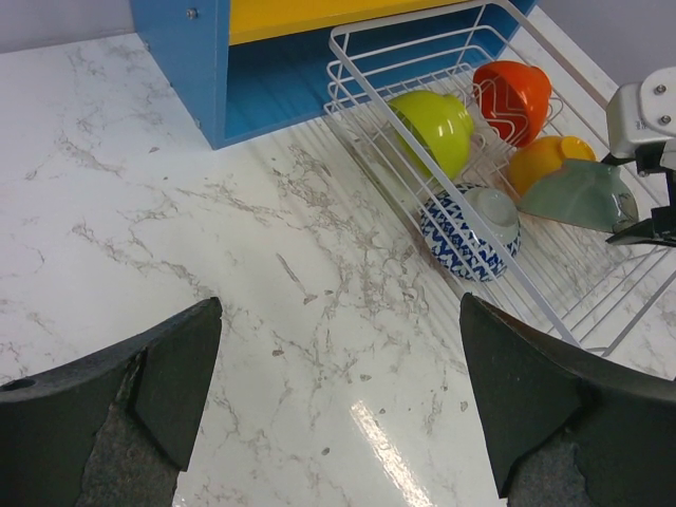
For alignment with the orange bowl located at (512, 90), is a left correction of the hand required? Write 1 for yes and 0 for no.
0

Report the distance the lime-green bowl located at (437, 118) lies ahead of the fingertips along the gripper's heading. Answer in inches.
About 11.1 inches.

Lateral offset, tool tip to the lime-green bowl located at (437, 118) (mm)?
Just about 94 millimetres to the right.

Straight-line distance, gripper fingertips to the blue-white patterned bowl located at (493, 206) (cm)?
It measures 32.2 centimetres.

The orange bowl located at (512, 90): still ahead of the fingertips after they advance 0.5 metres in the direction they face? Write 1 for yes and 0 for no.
0

